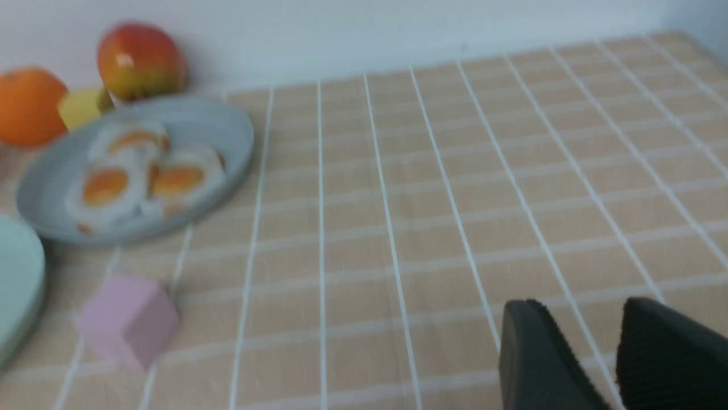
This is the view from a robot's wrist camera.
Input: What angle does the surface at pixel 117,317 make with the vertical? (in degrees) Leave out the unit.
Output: 89
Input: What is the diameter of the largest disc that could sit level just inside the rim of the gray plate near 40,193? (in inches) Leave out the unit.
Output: 6.9
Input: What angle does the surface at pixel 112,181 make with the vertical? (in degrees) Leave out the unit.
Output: 87
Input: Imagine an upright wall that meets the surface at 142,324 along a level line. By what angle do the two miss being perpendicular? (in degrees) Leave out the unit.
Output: 88
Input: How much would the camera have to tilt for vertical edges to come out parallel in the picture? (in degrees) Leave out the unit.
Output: 40
